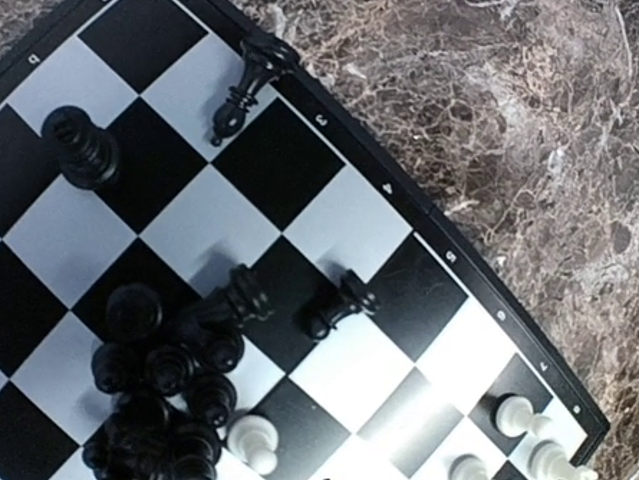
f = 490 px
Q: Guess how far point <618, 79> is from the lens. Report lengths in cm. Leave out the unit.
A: 22.2
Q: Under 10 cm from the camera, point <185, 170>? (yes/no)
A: No
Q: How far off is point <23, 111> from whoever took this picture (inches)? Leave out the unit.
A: 5.3
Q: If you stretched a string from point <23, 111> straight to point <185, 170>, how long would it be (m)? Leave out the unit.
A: 0.058
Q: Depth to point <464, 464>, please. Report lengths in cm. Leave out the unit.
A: 16.8
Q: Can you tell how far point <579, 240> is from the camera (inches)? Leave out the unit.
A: 8.2
